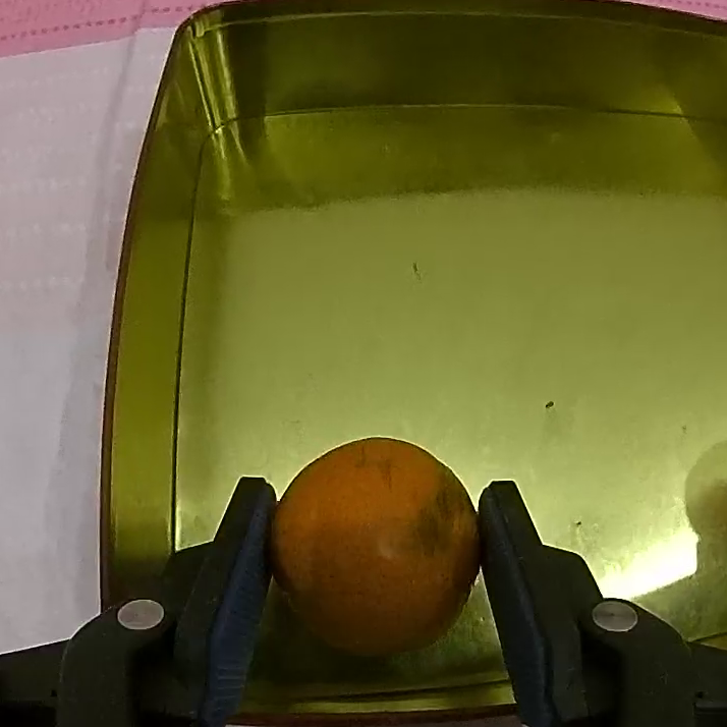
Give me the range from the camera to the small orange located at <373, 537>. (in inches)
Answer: 4 inches
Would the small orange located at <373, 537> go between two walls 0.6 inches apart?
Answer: no
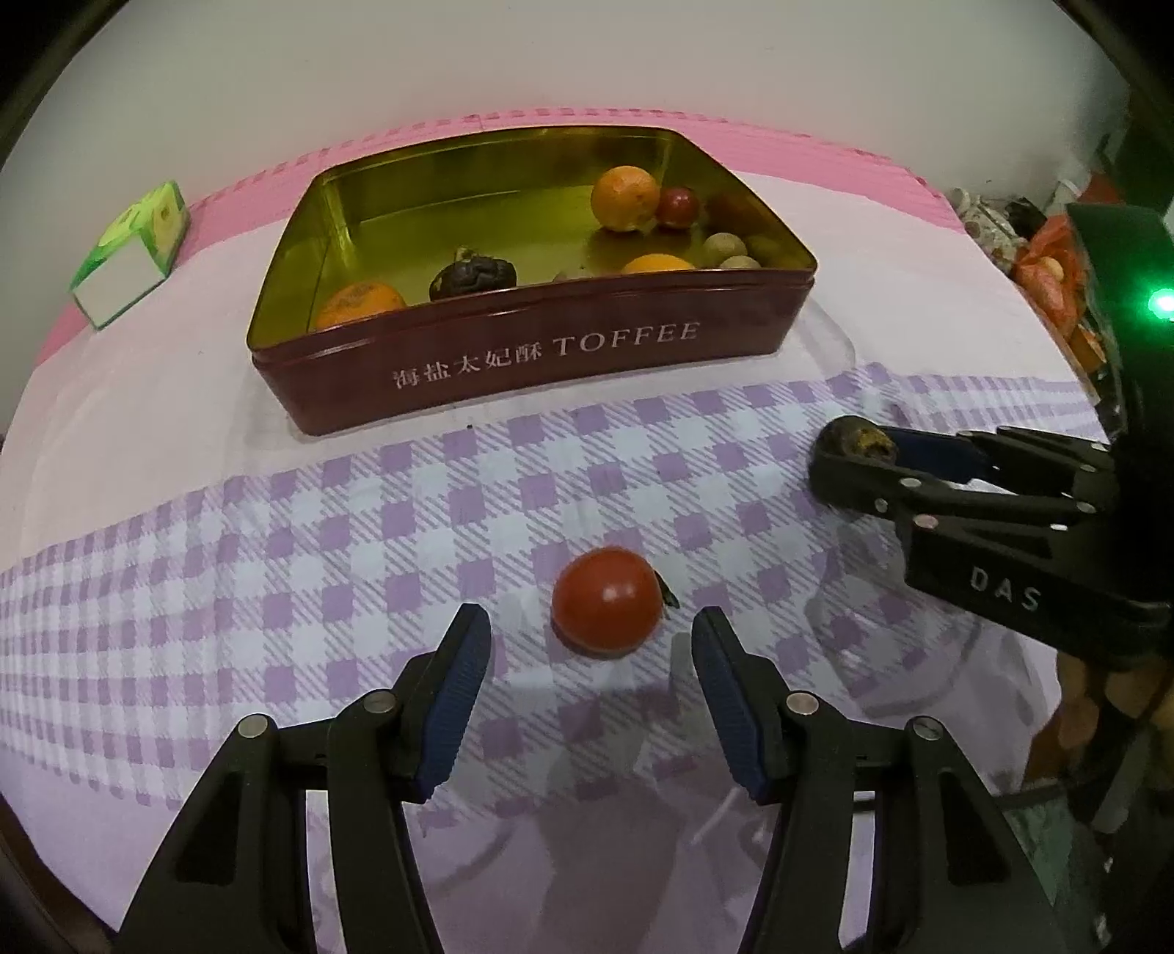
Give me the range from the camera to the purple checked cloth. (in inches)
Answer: 5 inches
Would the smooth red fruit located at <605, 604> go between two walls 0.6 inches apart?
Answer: no
